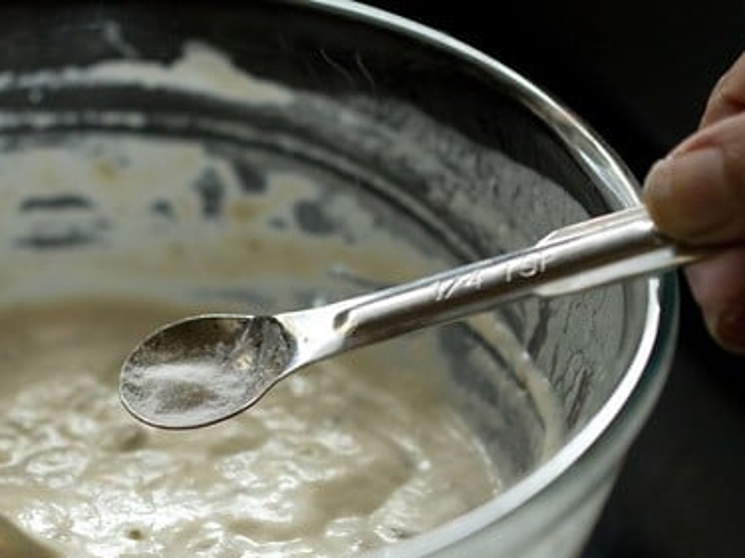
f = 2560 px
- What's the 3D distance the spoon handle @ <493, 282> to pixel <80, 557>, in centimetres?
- Approximately 8.0 cm.
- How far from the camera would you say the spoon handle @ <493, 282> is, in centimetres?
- Approximately 34.6 cm.
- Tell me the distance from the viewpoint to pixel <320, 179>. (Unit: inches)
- Approximately 17.6 in.
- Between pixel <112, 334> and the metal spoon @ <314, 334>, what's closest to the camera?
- The metal spoon @ <314, 334>.
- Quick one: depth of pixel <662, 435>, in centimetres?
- Approximately 43.6 cm.
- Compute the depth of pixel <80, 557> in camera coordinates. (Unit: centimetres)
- Approximately 38.6 cm.
